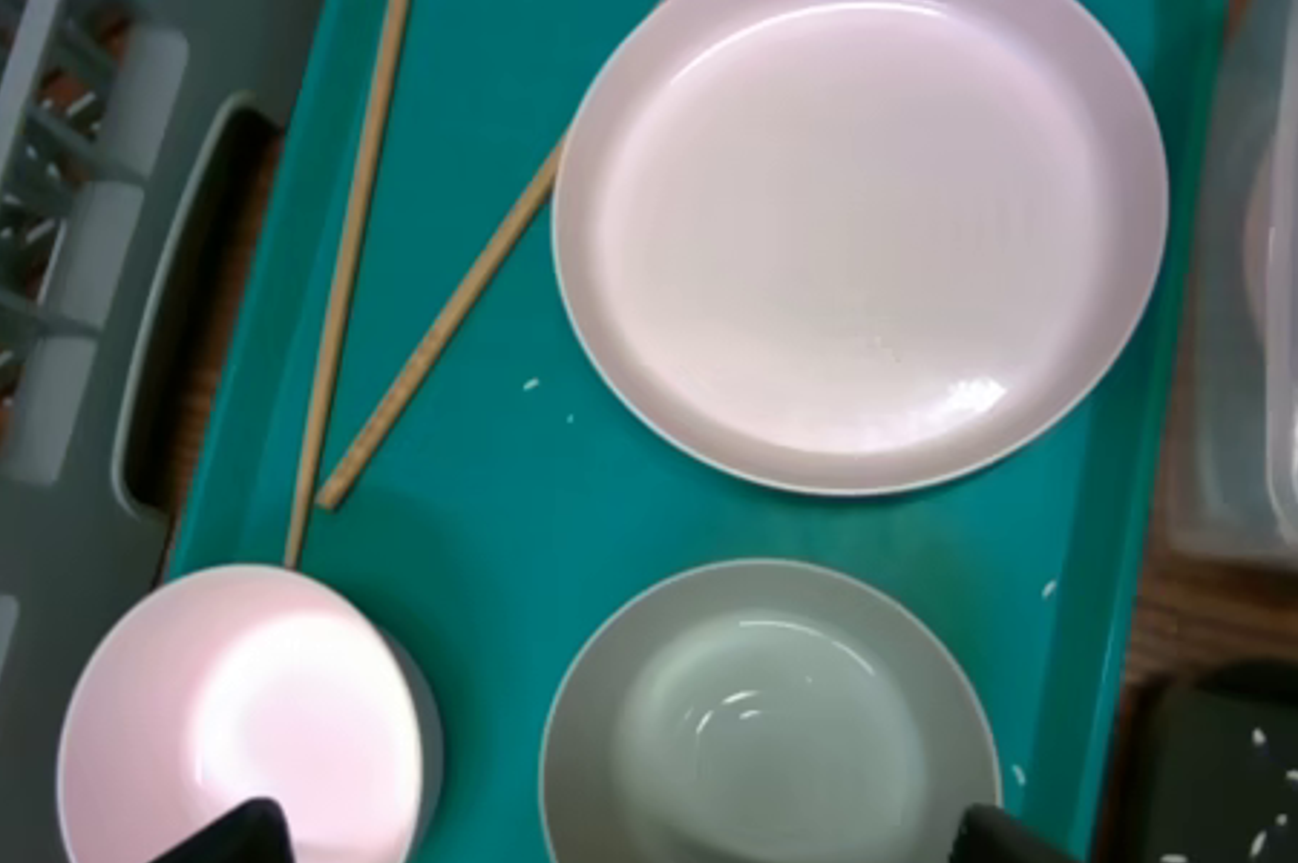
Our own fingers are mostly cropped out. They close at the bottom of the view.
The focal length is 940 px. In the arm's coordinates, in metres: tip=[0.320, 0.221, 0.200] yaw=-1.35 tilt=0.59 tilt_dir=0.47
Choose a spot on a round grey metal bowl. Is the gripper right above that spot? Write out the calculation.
Round grey metal bowl: pixel (769, 746)
Spot straight below the gripper: (724, 711)
Error right in the picture ≈ 0.014 m
Error up in the picture ≈ -0.010 m
Picture right, in the arm's axes = (cos(yaw), sin(yaw)) = (cos(-1.35), sin(-1.35)) = (0.219, -0.976)
Picture up, in the arm's axes = (-sin(yaw), cos(yaw)) = (0.976, 0.219)
Move = error right × picture right + error up × picture up = 0.014 × (0.219, -0.976) + (-0.010) × (0.976, 0.219) = (-0.007, -0.016) m
New position = tip + move = (0.320, 0.221) + (-0.007, -0.016) = (0.313, 0.205) m
Distance to move = √((-0.007)² + (-0.016)²) = 0.017 m
Lined up (within 0.02 m)? 0.017 < 0.02, so yes
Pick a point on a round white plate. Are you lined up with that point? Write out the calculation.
Round white plate: pixel (864, 185)
Spot straight below the gripper: (724, 711)
Error right in the picture ≈ 0.047 m
Error up in the picture ≈ 0.169 m
Picture right, in the arm's axes = (cos(yaw), sin(yaw)) = (cos(-1.35), sin(-1.35)) = (0.219, -0.976)
Picture up, in the arm's axes = (-sin(yaw), cos(yaw)) = (0.976, 0.219)
Move = error right × picture right + error up × picture up = 0.047 × (0.219, -0.976) + 0.169 × (0.976, 0.219) = (0.175, -0.009) m
New position = tip + move = (0.320, 0.221) + (0.175, -0.009) = (0.495, 0.212) m
Distance to move = √(0.175² + (-0.009)²) = 0.175 m
Lined up (within 0.02 m)? 0.175 ≥ 0.02, so no
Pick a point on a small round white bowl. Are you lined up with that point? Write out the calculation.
Small round white bowl: pixel (251, 697)
Spot straight below the gripper: (724, 711)
Error right in the picture ≈ -0.156 m
Error up in the picture ≈ 0.002 m
Picture right, in the arm's axes = (cos(yaw), sin(yaw)) = (cos(-1.35), sin(-1.35)) = (0.219, -0.976)
Picture up, in the arm's axes = (-sin(yaw), cos(yaw)) = (0.976, 0.219)
Move = error right × picture right + error up × picture up = -0.156 × (0.219, -0.976) + 0.002 × (0.976, 0.219) = (-0.032, 0.153) m
New position = tip + move = (0.320, 0.221) + (-0.032, 0.153) = (0.288, 0.374) m
Distance to move = √((-0.032)² + 0.153²) = 0.156 m
Lined up (within 0.02 m)? 0.156 ≥ 0.02, so no
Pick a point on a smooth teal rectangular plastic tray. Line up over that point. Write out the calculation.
Smooth teal rectangular plastic tray: pixel (525, 510)
Spot straight below the gripper: (724, 711)
Error right in the picture ≈ -0.066 m
Error up in the picture ≈ 0.065 m
Picture right, in the arm's axes = (cos(yaw), sin(yaw)) = (cos(-1.35), sin(-1.35)) = (0.219, -0.976)
Picture up, in the arm's axes = (-sin(yaw), cos(yaw)) = (0.976, 0.219)
Move = error right × picture right + error up × picture up = -0.066 × (0.219, -0.976) + 0.065 × (0.976, 0.219) = (0.049, 0.079) m
New position = tip + move = (0.320, 0.221) + (0.049, 0.079) = (0.369, 0.300) m
Distance to move = √(0.049² + 0.079²) = 0.093 m
Lined up to begin with (within 0.02 m)? 0.093 ≥ 0.02, so no
